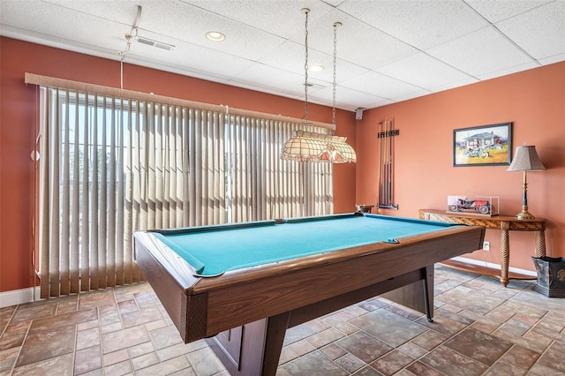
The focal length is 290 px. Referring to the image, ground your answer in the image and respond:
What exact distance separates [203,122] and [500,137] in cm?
383

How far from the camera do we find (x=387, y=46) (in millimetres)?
2912

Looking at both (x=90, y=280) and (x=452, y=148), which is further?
(x=452, y=148)

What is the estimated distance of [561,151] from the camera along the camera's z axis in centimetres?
328

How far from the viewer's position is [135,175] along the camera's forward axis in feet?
10.8

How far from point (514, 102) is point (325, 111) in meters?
2.66

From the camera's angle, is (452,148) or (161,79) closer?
(161,79)

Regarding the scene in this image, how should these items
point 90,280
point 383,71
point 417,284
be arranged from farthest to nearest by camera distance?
1. point 383,71
2. point 90,280
3. point 417,284

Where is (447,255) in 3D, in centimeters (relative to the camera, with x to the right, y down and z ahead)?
(125, 51, 221)

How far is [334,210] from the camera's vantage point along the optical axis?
208 inches

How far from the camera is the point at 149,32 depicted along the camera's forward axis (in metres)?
2.65

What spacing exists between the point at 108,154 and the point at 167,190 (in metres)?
0.72

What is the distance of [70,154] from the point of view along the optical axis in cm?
296

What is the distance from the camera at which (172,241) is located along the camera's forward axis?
200cm

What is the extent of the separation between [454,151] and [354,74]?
188 cm

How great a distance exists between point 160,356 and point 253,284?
1.32 meters

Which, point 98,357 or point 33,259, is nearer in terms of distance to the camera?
point 98,357

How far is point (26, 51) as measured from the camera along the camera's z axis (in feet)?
9.16

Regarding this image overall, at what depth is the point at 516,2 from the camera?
2.19m

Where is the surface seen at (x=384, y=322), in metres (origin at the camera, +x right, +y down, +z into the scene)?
(0.88, 1.16, 2.50)

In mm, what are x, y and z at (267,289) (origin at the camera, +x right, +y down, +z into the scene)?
(-67, 443, 1263)

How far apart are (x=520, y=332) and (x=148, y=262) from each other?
2830 millimetres

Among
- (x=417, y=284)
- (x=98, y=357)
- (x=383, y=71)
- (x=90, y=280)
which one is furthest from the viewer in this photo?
(x=383, y=71)
